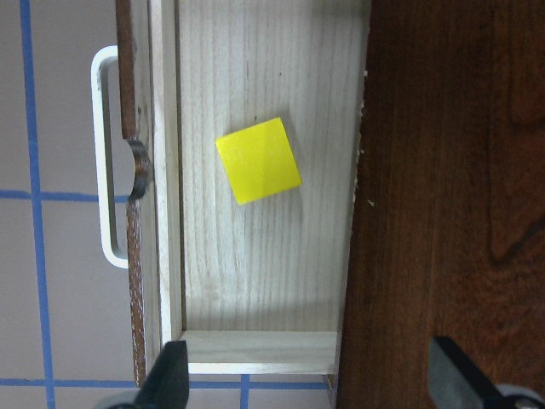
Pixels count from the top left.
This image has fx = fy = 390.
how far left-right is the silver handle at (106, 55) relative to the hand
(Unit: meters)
0.131 to the left
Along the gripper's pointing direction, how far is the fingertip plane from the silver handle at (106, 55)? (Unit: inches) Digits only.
5.2
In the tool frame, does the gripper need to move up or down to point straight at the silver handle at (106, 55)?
up
